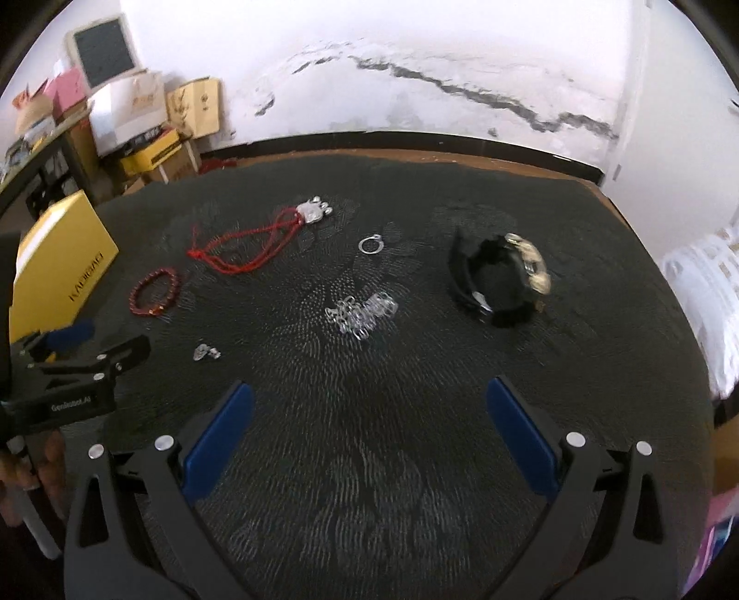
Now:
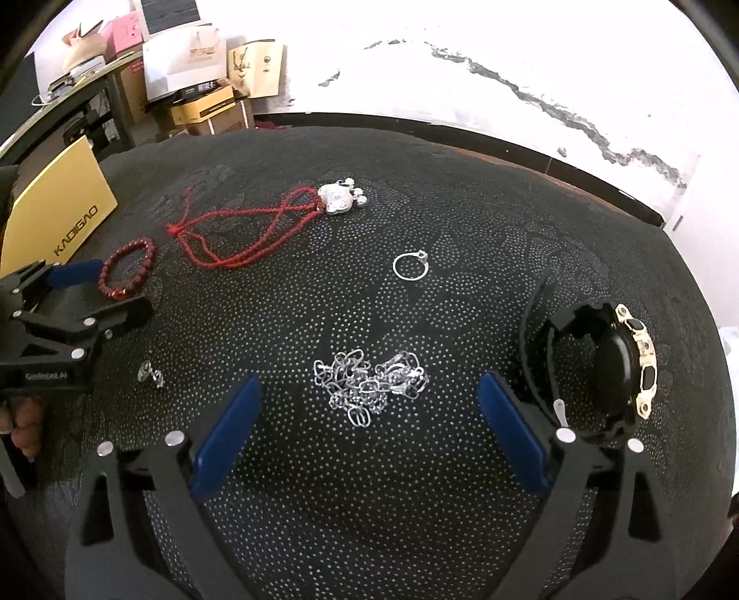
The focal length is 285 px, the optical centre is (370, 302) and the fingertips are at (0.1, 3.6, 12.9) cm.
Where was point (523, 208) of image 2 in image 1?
[445, 192]
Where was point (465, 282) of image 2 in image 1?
[408, 247]
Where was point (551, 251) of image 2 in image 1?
[467, 216]
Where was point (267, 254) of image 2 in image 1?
[273, 257]
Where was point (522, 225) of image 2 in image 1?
[444, 204]
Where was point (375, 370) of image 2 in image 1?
[363, 305]
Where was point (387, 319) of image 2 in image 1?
[363, 278]
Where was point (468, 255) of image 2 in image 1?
[407, 231]
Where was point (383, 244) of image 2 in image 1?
[349, 236]
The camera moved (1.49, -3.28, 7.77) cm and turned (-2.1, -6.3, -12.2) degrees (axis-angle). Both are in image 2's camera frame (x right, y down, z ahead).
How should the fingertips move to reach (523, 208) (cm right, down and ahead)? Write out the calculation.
Match in image 1: (445, 192)
Lens distortion: too large to triangulate
Depth by eye ~ 19.6 cm
Right of the camera ~ 12.3 cm
Down from the camera ~ -7.6 cm
Offset = (right, down, depth) - fingertips = (12.3, -7.6, 19.6) - (0.1, 3.6, 12.9) = (12.2, -11.2, 6.7) cm
Between the fingers? no
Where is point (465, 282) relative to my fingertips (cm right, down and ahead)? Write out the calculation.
Match in image 1: (408, 247)
Lens distortion: small
With the camera's turn undone = (408, 247) rotated by (2.1, 6.3, 12.2) degrees = (453, 248)
Parallax in y = 248 - 282 = -34 px
Pixels from centre = 248 - 302 = -54 px
Depth = (focal length * move down - pixels from centre * move ahead) / parallax = (285 * (-3.28) - (-54) * 7.77) / (-34) = (-934.8 - (-419.58)) / (-34) = -515.22 / (-34) = 15.2 cm
Right of the camera ~ 5.2 cm
Down from the camera ~ -1.1 cm
Offset = (right, down, depth) - fingertips = (5.2, -1.1, 15.2) - (0.1, 3.6, 12.9) = (5.1, -4.7, 2.3) cm
Between the fingers? no
